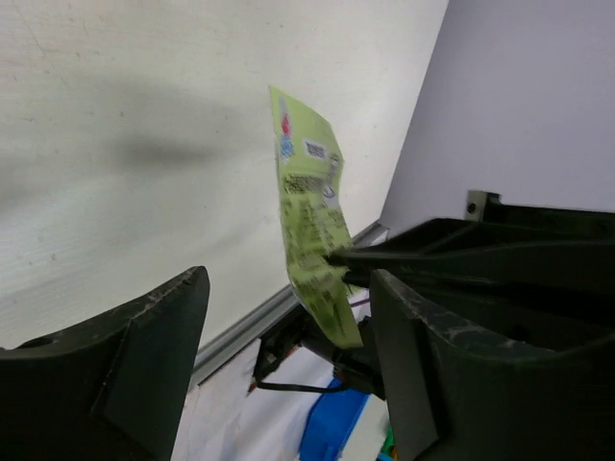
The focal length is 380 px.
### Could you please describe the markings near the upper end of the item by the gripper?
Small red and blue marks

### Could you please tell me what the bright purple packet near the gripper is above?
The packet is actually light yellow-green, and it is above a whitish surface.

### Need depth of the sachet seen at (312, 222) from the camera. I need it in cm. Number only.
15.7

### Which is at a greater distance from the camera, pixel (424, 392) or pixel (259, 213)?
pixel (259, 213)

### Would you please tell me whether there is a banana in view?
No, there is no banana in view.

